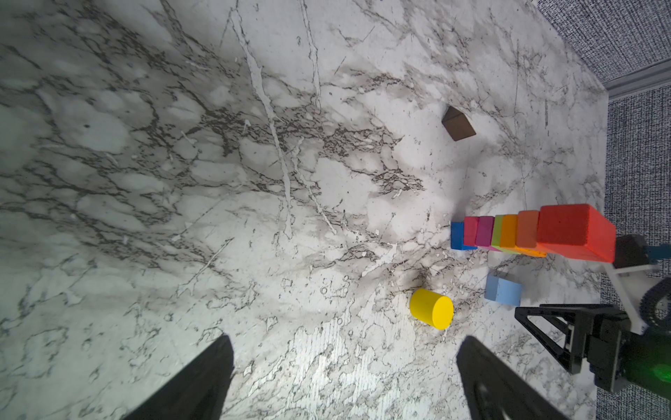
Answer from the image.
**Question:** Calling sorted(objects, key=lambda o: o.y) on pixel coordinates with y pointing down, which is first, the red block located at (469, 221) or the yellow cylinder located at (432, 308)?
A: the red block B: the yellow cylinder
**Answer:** A

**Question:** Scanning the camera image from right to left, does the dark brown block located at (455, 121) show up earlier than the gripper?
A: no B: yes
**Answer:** B

